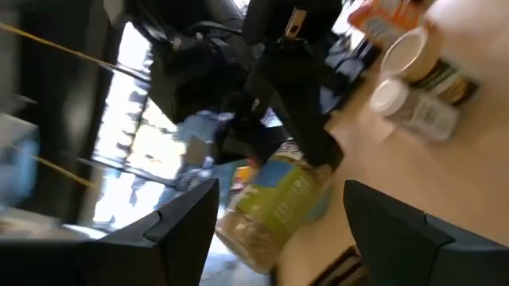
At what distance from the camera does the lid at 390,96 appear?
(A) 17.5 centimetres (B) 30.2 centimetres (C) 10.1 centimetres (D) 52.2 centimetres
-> B
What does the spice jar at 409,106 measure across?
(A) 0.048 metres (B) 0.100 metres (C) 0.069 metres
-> A
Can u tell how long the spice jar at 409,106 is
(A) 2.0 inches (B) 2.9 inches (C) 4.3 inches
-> C
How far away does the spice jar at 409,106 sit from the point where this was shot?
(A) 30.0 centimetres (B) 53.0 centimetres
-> A
